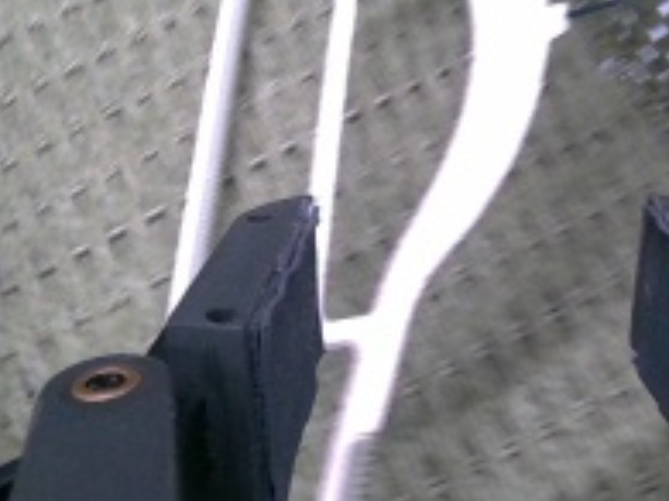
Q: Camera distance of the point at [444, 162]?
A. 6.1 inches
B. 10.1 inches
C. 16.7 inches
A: B
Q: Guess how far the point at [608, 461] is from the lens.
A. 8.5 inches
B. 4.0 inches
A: A
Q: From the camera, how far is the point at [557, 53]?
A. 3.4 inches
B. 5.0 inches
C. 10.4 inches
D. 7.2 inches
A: C
